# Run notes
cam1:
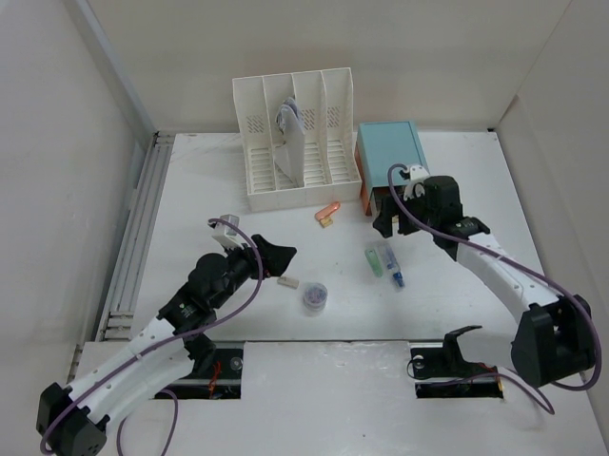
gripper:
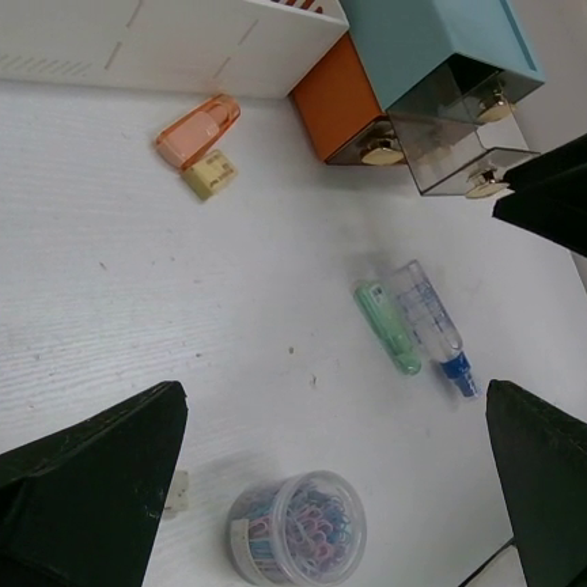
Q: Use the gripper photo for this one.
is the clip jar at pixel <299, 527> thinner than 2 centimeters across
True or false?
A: False.
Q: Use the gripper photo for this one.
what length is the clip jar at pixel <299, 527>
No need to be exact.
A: Looks like 8 centimeters.
